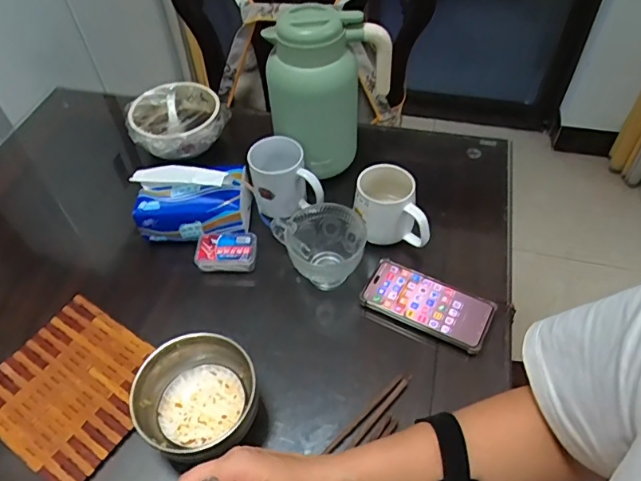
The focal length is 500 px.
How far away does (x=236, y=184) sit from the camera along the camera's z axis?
740 mm

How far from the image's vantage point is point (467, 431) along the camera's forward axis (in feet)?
1.323

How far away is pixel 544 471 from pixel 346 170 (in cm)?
59.8

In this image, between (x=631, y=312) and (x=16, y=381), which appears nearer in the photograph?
(x=631, y=312)

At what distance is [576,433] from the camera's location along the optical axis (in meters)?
0.349

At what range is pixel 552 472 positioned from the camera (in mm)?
400

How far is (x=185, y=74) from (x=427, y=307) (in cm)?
193.1

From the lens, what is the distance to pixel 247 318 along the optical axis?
688 millimetres

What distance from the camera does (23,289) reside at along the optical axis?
76.9 centimetres

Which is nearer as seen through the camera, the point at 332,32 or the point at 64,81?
the point at 332,32

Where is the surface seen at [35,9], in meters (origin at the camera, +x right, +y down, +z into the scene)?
(-0.877, -0.710, 1.548)

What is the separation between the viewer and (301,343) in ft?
2.141

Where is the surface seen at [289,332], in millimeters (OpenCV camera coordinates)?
(-42, 122, 665)

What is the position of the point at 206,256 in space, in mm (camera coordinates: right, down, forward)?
(-163, 23, 720)

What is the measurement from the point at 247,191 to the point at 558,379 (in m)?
0.511

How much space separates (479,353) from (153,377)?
15.60 inches

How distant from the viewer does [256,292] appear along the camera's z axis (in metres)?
0.750

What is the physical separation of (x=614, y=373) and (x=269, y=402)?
40.3 cm

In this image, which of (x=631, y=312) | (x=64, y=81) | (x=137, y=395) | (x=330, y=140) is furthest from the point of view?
(x=64, y=81)

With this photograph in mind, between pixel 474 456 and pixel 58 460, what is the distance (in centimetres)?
45.7

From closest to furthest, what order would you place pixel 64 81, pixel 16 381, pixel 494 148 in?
pixel 16 381 < pixel 494 148 < pixel 64 81

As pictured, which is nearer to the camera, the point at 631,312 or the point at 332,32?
the point at 631,312

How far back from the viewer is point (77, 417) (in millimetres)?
598
